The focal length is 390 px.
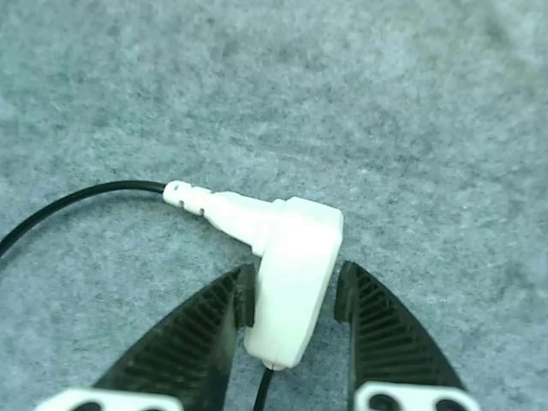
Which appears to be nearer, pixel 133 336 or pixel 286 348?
pixel 286 348

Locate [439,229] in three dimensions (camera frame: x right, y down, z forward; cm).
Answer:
(5.0, 0.8, 12.3)

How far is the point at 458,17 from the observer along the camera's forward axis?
0.107m

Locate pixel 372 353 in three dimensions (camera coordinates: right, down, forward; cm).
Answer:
(2.1, 3.4, 9.0)

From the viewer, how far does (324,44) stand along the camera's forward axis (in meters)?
0.112

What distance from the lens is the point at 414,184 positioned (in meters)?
0.120

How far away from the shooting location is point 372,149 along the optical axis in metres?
0.118

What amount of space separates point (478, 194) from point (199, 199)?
0.087 metres

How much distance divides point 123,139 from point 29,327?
0.292ft

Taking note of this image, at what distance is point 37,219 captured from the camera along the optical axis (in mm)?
139

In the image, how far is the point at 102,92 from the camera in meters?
0.125

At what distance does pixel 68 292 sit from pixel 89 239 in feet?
0.082

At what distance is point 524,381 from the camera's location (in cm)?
13.3

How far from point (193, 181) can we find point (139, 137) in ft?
0.072

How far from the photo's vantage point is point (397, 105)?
0.114m

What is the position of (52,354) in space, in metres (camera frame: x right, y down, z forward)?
(-0.094, 0.061, 0.158)

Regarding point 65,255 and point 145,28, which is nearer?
point 145,28

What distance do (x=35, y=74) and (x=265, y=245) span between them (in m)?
0.093

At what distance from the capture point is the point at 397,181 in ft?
0.394

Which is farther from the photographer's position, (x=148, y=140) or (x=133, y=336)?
(x=133, y=336)

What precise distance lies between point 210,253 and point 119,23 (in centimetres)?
8.0
